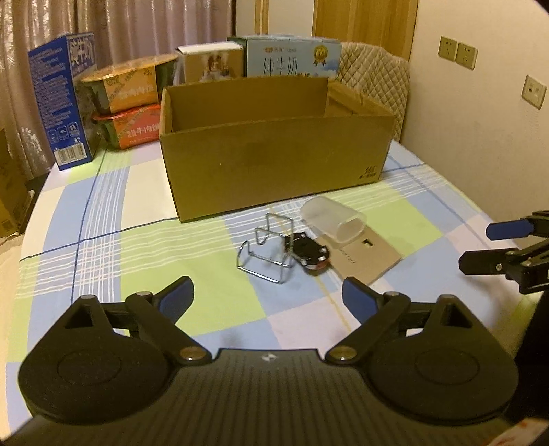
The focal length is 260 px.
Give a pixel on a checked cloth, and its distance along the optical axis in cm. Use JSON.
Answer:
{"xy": [137, 247], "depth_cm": 29.4}

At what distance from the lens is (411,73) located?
0.83 metres

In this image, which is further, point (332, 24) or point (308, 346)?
point (332, 24)

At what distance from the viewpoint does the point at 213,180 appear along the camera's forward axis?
30.3 cm

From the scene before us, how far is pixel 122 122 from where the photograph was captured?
0.42 metres

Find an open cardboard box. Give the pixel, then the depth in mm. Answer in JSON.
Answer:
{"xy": [275, 151], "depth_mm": 303}

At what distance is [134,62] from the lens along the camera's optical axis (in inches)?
15.68

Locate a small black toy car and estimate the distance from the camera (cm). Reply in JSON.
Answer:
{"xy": [309, 256], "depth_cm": 27.1}

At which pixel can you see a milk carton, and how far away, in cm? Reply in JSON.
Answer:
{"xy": [292, 58], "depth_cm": 51.2}

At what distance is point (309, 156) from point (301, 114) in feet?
0.75

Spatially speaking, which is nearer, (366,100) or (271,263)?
(271,263)

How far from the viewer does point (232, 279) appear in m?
0.27

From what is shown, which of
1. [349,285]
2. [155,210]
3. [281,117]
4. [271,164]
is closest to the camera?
[349,285]

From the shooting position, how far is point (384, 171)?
0.44m

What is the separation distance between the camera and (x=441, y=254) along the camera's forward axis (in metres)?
0.30

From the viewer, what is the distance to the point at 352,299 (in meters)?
0.12

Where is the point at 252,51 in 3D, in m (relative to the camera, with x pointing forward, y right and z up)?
(0.461, -0.033, 0.354)

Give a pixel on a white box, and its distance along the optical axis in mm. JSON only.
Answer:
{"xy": [213, 63], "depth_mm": 451}

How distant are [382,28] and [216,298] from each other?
99.8 centimetres

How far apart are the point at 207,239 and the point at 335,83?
0.39 meters

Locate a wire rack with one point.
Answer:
(266, 249)

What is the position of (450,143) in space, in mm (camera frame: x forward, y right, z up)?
(783, 711, 291)

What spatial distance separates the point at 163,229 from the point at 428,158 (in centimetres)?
103.3
